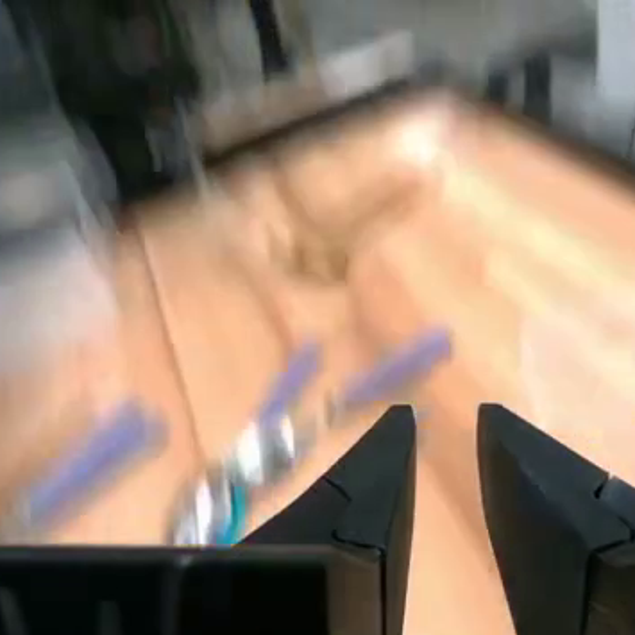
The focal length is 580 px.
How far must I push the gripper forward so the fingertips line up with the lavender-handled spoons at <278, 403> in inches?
9.3
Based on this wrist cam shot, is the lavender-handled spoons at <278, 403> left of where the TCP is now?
Yes
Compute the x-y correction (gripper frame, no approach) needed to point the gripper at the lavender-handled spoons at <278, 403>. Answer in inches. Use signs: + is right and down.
(-3.5, 4.8)
